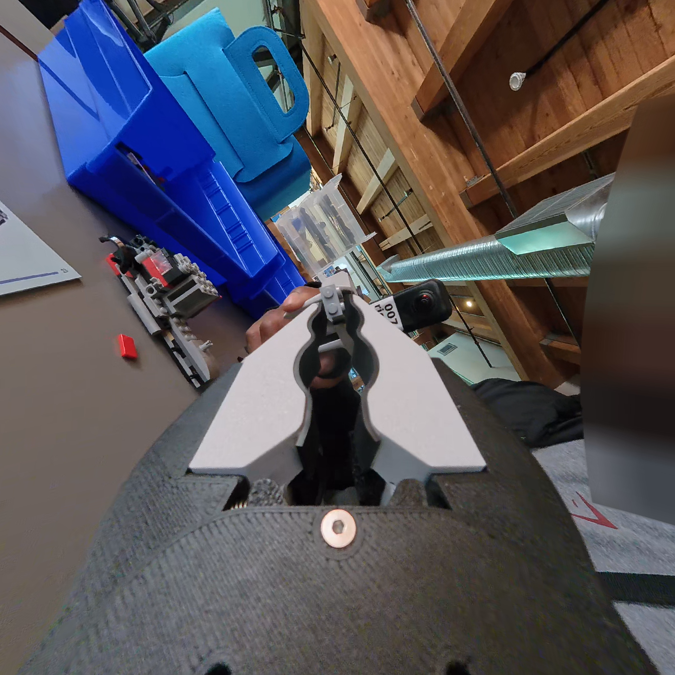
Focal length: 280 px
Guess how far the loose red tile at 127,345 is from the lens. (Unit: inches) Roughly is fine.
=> 7 inches
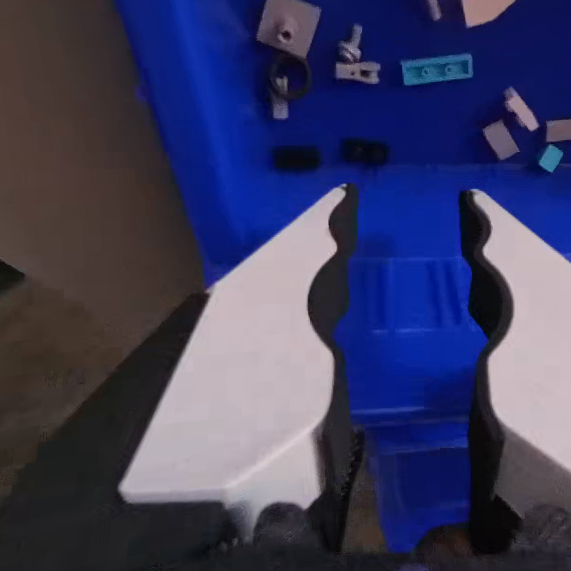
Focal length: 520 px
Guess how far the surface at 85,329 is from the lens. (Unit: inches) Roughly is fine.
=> 68 inches
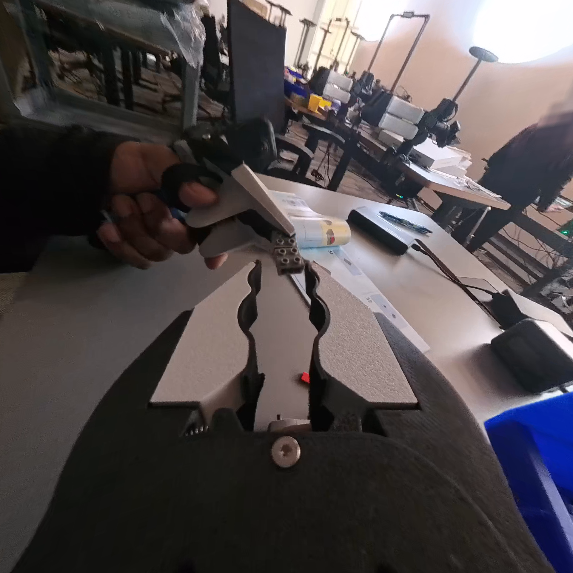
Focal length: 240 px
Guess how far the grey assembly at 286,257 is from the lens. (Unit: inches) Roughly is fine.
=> 6 inches
